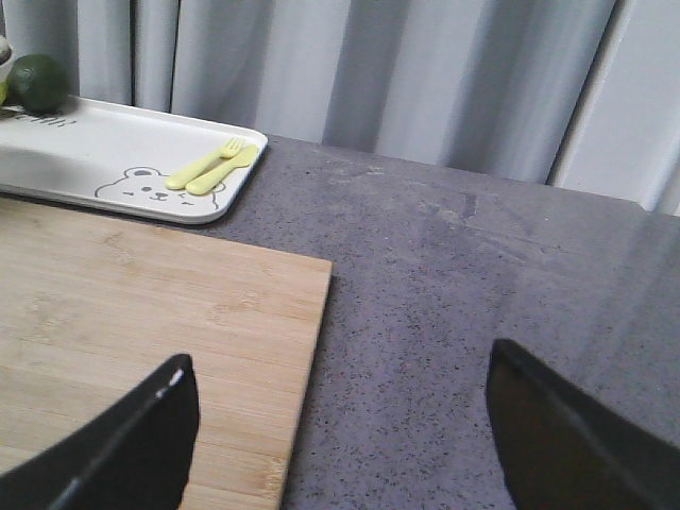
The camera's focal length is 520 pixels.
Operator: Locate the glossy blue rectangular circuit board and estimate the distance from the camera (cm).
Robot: I can't tell, because I don't see any glossy blue rectangular circuit board.
